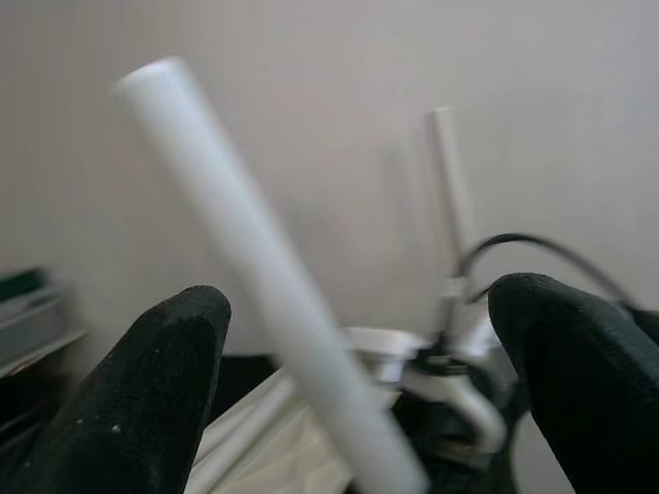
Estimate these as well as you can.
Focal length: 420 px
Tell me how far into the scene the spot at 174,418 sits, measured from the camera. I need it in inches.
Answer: 3
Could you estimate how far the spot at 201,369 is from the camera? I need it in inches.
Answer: 3
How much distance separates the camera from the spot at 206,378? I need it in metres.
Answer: 0.08
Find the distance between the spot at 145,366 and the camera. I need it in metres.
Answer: 0.07
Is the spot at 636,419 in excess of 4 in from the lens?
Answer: No
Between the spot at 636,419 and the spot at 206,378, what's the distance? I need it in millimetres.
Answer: 71
